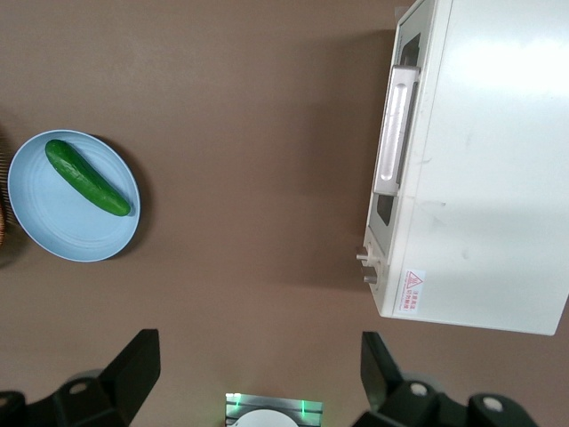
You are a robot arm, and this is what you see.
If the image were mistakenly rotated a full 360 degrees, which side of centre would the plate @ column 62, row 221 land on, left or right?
left
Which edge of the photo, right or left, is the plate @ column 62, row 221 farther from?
right
